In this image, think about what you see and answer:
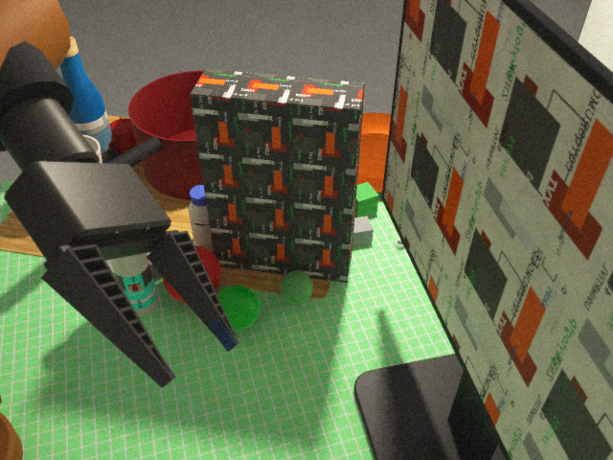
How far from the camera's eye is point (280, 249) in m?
0.808

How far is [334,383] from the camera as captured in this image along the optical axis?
0.721 metres

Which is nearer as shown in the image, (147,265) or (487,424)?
(487,424)

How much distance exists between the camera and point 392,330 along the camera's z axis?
0.777 metres

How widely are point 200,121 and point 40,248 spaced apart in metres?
0.329

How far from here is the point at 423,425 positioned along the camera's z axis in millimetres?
671

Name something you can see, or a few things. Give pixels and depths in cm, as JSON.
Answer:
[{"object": "ball", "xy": [239, 306], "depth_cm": 74.0}, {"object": "block", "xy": [366, 200], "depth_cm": 90.6}, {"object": "box", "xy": [280, 170], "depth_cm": 71.4}]

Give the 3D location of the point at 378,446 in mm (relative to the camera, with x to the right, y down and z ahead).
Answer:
(78, 232, 654)

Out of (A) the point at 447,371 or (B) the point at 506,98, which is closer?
(B) the point at 506,98

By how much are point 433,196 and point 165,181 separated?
492mm

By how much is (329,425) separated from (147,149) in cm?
45.1

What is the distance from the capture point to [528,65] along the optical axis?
392 millimetres

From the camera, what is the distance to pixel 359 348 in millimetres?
757

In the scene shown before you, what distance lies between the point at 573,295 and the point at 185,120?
2.686 ft

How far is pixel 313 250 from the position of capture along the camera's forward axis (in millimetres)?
798

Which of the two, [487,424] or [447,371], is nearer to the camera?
[487,424]

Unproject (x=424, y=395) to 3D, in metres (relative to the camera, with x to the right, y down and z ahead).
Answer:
(0.136, 0.190, 0.698)

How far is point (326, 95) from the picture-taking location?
0.660 metres
